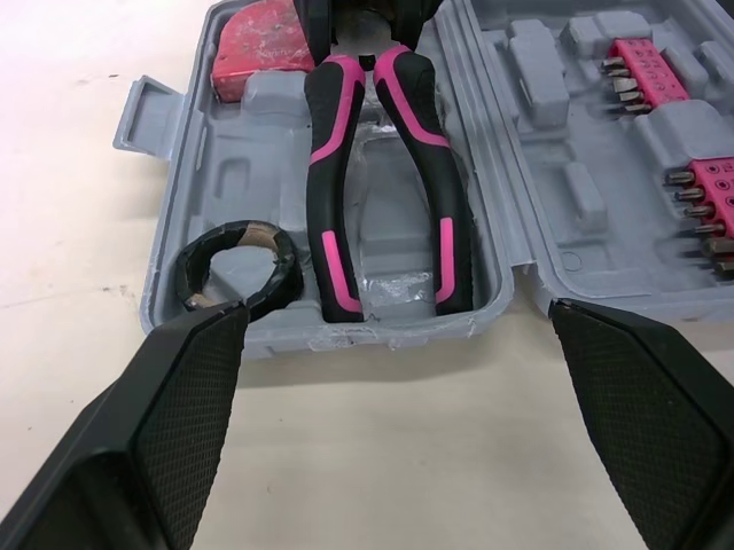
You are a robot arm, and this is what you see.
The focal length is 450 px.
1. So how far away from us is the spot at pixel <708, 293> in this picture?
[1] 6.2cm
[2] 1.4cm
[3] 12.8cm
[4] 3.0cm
[3]
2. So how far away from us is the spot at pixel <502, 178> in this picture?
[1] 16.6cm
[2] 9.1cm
[1]
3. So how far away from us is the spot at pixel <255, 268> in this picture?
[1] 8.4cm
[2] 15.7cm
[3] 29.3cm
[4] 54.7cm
[2]
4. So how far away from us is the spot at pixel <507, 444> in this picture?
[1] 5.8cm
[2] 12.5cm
[2]
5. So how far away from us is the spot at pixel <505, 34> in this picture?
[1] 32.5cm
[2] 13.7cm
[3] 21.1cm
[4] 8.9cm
[3]
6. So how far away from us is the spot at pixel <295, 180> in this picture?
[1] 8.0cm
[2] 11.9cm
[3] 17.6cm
[3]
